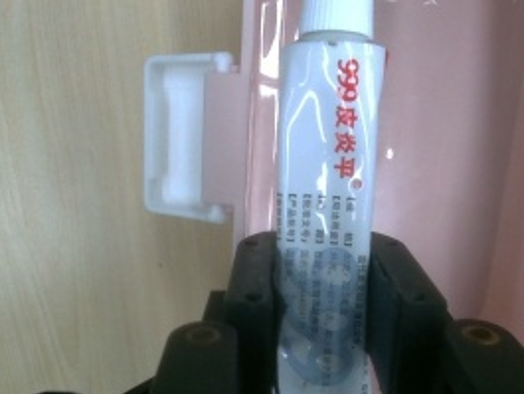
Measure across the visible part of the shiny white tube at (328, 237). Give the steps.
Real span ~ 1.9 cm
Opposite edges: (277, 235), (369, 240)
Span in the image = sqrt((369 - 277)**2 + (240 - 235)**2) = 92 px
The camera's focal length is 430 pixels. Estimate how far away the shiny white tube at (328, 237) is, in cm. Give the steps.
Distance = focal length * real span / span in the image = 430 * 1.9 / 92 = 8.9 cm
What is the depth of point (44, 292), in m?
0.242
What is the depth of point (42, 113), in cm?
21.9
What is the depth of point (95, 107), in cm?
22.1
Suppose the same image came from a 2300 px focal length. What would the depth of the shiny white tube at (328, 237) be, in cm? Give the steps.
Distance = focal length * real span / span in the image = 2300 * 1.9 / 92 = 47.5 cm
